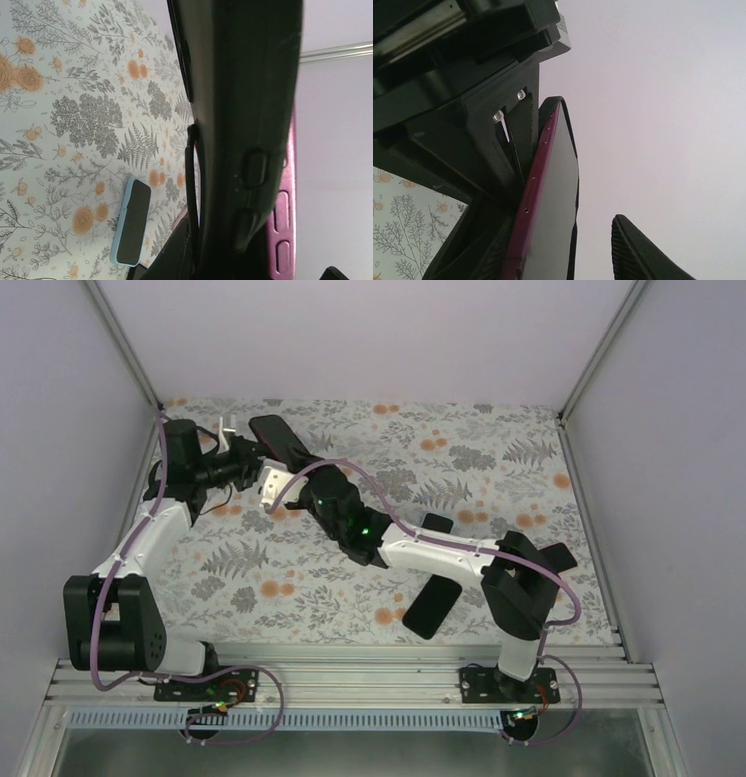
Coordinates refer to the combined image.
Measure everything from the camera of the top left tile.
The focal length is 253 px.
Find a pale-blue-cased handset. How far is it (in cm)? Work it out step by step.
Position in the image: (131, 222)
Endpoints: (123, 264), (140, 180)
Size in pixels = √((140 − 123)² + (264 − 180)²) = 86 px
Physical size ≈ 14.8 cm
Depth = focal length × physical size ÷ size in pixels = 253 × 14.8 ÷ 86 = 43.5 cm
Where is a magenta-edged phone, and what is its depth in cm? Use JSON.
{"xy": [286, 193], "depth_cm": 5.0}
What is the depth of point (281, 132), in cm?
4.2
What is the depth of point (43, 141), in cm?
31.2
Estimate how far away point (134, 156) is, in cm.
50.1
